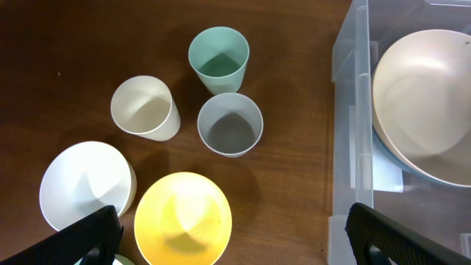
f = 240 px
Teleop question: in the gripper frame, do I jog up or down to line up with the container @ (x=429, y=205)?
down

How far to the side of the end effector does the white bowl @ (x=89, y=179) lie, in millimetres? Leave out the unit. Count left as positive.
+218

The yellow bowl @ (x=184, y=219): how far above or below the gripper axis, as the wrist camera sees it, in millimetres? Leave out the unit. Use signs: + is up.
-182

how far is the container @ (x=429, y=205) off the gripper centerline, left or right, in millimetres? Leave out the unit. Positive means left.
-267

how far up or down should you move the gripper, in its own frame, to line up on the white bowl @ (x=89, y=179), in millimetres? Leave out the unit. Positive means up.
-145

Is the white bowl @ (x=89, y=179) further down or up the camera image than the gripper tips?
up

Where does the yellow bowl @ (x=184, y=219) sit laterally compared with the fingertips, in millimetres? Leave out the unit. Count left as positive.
+71

